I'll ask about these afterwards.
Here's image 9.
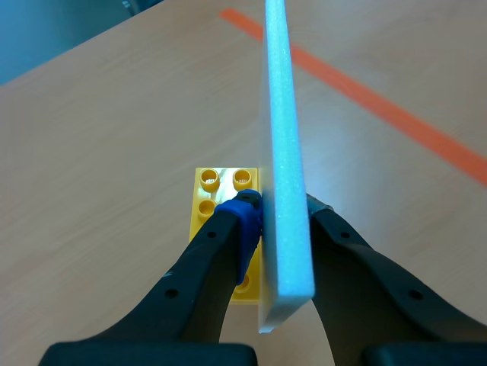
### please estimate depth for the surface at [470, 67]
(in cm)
Roughly 25 cm from the viewpoint.

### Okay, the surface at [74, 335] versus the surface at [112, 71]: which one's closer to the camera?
The surface at [74, 335] is in front.

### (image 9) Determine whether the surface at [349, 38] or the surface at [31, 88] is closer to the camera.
the surface at [349, 38]

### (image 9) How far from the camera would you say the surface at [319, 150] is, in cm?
It's about 23 cm away.

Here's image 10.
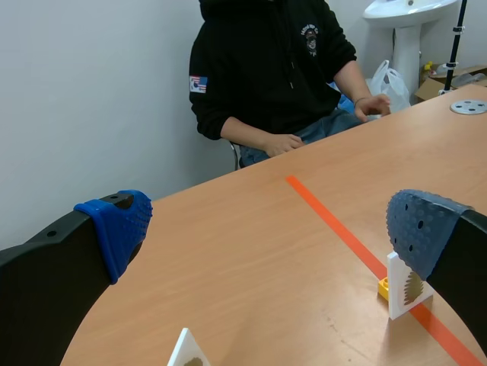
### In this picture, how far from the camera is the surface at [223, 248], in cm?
Around 48 cm.

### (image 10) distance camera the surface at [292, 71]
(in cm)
It's about 94 cm away.

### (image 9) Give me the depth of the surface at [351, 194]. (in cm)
Close to 21 cm.

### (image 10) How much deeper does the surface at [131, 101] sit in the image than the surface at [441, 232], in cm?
By about 81 cm.

